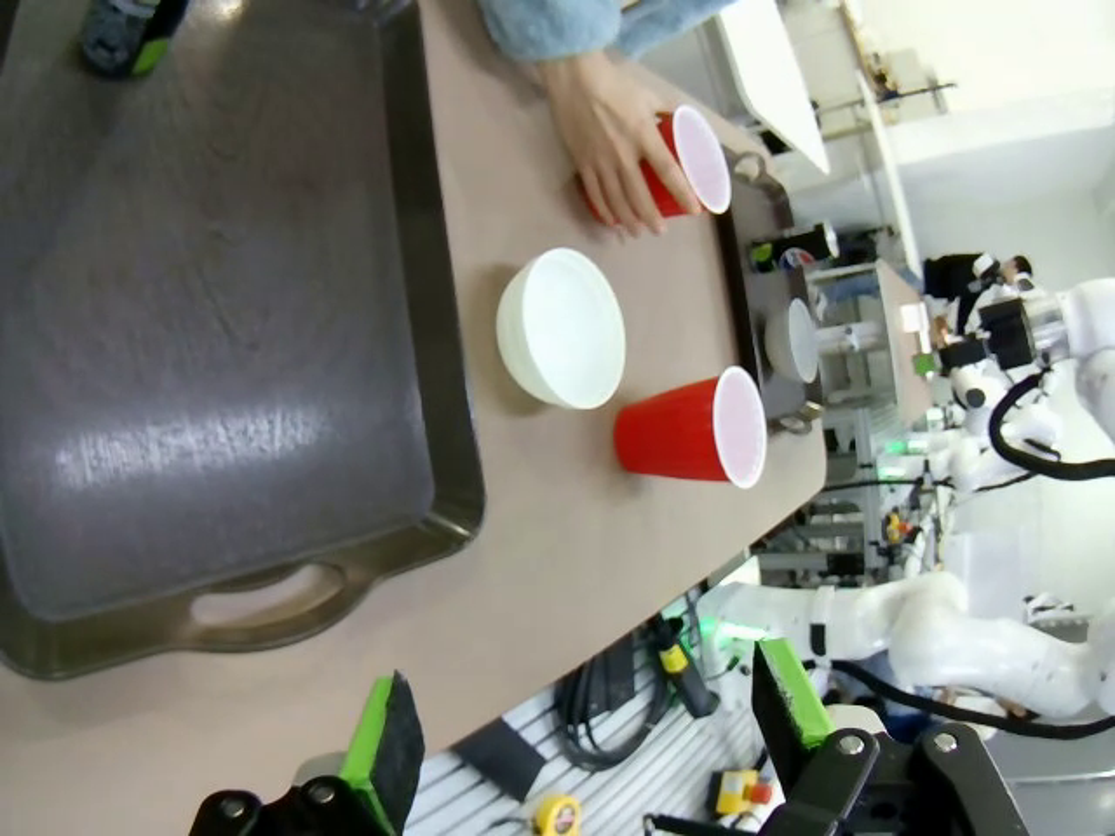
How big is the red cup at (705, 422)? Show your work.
Physical span ≈ 12.3 cm
Endpoints: (620, 412), (765, 430)
Span in the image = √((765 - 620)² + (430 - 412)²) = 146 px
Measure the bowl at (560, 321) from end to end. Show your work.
Physical span ≈ 10.7 cm
Endpoints: (560, 249), (560, 406)
Span in the image = 406 - 249 = 157 px
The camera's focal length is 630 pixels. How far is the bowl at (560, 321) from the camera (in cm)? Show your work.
Distance = focal length × physical span / span in the image = 630 × 10.7 / 157 = 42.9 cm
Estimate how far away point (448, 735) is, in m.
0.38
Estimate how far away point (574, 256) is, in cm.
42.5
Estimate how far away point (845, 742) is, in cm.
8.8
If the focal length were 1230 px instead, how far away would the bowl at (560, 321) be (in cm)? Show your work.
Distance = focal length × physical span / span in the image = 1230 × 10.7 / 157 = 83.8 cm
